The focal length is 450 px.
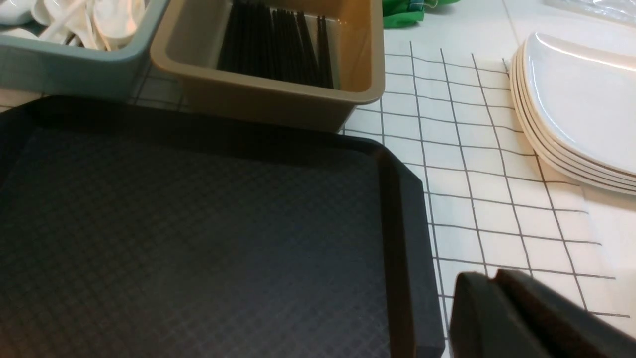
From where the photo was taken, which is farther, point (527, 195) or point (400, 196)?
point (527, 195)

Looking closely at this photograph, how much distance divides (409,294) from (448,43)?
45.4 cm

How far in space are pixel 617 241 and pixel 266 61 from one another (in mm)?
461

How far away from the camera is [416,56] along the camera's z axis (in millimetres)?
655

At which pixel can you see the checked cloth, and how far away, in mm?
(496, 174), 532 mm

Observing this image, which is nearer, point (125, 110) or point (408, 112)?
point (125, 110)

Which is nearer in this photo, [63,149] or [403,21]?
[63,149]

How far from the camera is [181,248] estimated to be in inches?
15.98

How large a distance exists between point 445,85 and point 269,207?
1.069 feet

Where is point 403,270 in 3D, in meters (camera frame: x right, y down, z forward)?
(0.068, 0.074, 0.402)

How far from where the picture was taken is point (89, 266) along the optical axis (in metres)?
0.383

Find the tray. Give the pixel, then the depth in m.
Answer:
[198,223], 0.424 m

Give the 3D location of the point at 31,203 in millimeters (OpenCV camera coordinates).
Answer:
(-268, 15, 410)

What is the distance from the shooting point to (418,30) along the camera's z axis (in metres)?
0.698

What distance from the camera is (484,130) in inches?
22.75

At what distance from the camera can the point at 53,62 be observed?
1.406 ft

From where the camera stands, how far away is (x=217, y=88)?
442mm

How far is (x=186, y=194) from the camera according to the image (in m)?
0.442

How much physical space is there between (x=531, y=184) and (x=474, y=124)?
10.5 cm
